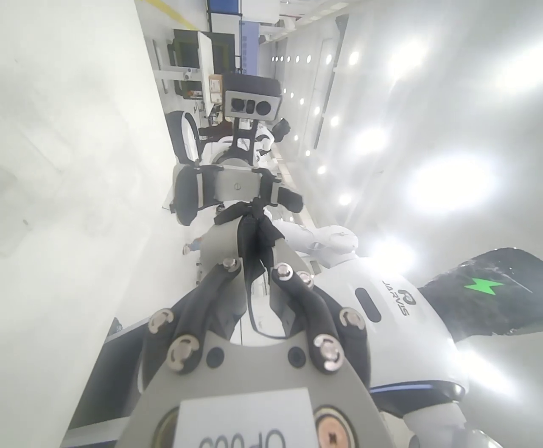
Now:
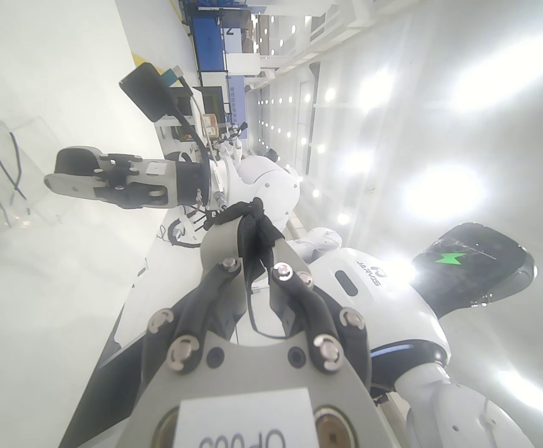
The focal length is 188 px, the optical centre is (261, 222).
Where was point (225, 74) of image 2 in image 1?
[239, 18]
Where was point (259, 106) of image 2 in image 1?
[273, 63]
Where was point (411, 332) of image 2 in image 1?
[433, 371]
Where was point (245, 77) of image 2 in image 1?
[261, 25]
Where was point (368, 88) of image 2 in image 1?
[399, 54]
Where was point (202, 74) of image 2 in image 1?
[213, 15]
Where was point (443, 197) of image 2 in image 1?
[454, 189]
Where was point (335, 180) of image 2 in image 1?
[344, 158]
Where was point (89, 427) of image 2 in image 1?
[87, 416]
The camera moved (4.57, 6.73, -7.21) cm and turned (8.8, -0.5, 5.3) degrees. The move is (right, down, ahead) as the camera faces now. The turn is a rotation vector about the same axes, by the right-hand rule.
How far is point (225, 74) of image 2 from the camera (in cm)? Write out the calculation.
Same point in image 1: (239, 18)
Lens distortion: small
Without the rotation = (239, 18) rotated by (-8.8, 0.5, -5.3) degrees = (228, 75)
Shift in x = 228 − 225 = 3 px, too small to triangulate
Depth by eye ≈ 539.7 cm
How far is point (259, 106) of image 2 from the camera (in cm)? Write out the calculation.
Same point in image 1: (273, 63)
Lens distortion: small
Without the rotation = (273, 63) rotated by (-8.8, 0.5, -5.3) degrees = (261, 107)
Shift in x = 261 − 259 = 2 px, too small to triangulate
Depth by eye ≈ 656.2 cm
